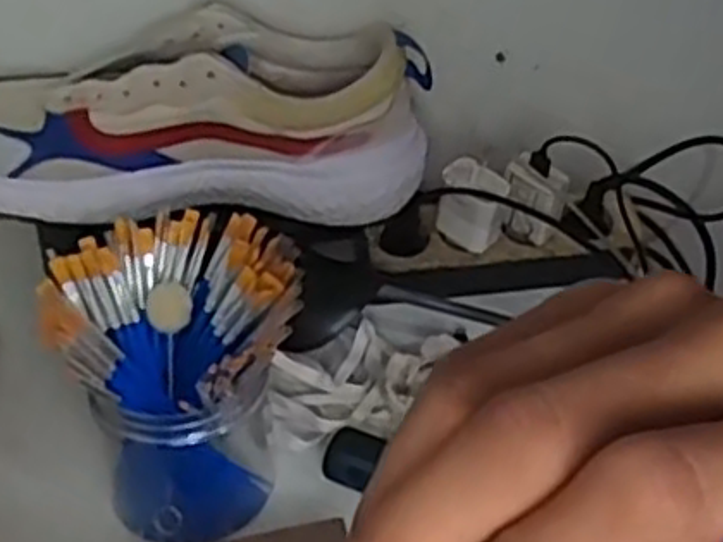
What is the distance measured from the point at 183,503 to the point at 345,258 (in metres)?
0.230

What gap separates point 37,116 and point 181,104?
3.26 inches

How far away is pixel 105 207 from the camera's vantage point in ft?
2.016

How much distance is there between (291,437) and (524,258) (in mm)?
202

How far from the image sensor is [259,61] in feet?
2.110

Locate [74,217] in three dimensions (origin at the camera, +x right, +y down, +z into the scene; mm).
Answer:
(-166, -32, 616)

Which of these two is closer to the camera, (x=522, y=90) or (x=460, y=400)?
(x=460, y=400)

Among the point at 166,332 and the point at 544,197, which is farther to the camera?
the point at 544,197

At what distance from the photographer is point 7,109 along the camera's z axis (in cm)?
59.4

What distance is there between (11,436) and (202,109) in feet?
0.726

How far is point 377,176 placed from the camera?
2.021 ft

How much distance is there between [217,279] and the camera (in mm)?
513

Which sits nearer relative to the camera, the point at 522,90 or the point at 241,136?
the point at 241,136

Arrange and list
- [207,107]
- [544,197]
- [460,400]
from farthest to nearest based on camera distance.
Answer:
[544,197]
[207,107]
[460,400]

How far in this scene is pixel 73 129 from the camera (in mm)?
593

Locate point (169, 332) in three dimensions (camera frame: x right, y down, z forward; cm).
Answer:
(-9.5, 3.0, 52.6)

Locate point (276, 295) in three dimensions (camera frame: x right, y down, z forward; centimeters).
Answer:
(-4.0, 1.1, 49.9)

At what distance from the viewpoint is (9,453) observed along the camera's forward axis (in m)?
0.614

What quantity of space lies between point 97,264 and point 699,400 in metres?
0.392

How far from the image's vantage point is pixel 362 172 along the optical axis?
613mm

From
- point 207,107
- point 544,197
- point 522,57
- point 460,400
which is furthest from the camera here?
point 522,57

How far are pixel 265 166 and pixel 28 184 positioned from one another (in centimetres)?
13.4

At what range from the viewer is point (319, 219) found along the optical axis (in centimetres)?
63.1
